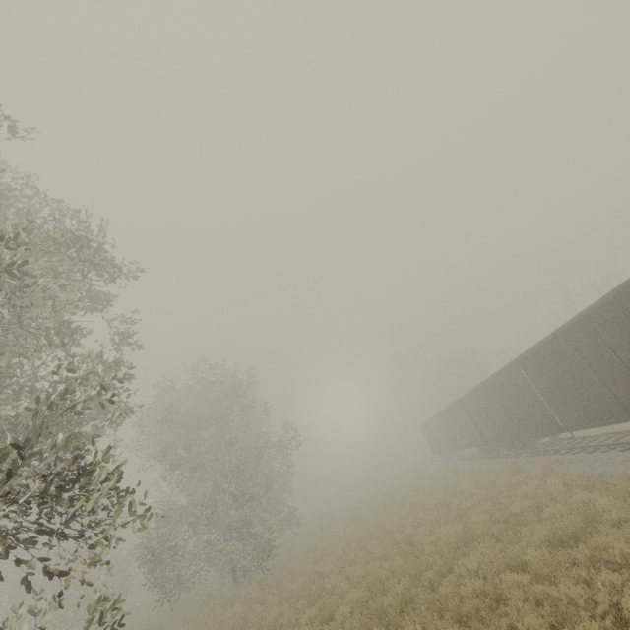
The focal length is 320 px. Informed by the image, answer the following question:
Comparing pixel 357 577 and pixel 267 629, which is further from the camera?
pixel 357 577

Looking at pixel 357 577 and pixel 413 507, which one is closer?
pixel 357 577

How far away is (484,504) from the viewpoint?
45.4 ft

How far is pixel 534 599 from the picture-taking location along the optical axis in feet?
22.0

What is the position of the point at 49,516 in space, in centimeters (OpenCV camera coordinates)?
(-406, 308, 482)

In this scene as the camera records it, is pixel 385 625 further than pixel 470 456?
No

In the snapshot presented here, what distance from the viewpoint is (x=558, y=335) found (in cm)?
1238

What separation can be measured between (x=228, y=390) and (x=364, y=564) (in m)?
15.6

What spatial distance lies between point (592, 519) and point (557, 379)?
236 inches

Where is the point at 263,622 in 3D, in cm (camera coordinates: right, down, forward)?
(-200, 1192, 1221)

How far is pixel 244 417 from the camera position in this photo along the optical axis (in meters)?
25.5

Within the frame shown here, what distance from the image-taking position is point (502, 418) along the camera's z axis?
19.3 metres

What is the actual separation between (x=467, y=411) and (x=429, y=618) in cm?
1927

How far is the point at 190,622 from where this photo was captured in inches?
666

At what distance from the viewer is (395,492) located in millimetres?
31312

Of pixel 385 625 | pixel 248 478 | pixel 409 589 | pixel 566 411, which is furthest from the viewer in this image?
pixel 248 478

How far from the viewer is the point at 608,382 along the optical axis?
11055mm

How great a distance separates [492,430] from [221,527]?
20.9 meters

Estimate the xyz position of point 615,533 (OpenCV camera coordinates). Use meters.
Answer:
(7.10, 5.15, 7.44)

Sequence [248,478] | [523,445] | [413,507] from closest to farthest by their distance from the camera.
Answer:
1. [523,445]
2. [413,507]
3. [248,478]

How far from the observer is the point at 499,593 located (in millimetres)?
7527

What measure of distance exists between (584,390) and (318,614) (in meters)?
12.7
